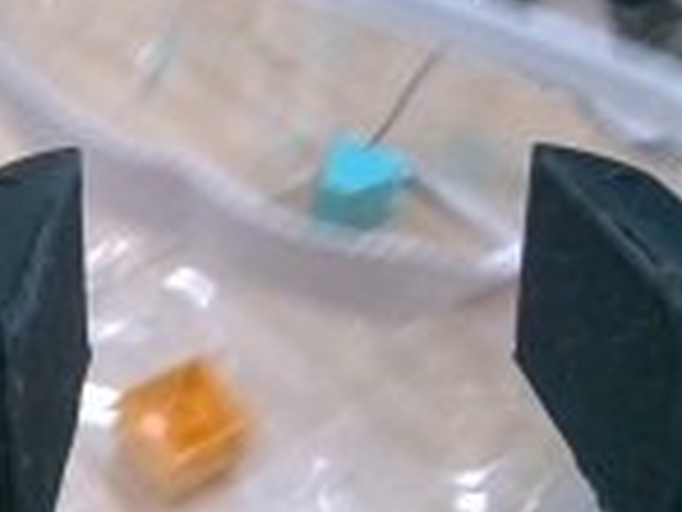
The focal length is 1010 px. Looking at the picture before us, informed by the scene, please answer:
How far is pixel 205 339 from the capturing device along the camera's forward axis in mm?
368

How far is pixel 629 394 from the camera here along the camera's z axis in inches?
3.31

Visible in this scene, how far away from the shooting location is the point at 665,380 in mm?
78

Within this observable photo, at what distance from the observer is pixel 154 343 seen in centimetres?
36.2

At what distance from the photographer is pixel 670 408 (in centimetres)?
7.8

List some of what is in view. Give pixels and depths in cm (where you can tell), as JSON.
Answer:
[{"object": "orange brick", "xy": [182, 426], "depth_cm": 31.5}, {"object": "teal brick", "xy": [361, 177]}]

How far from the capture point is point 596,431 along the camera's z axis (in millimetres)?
90

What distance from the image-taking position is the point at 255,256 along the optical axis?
19.4cm

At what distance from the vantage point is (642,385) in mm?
82
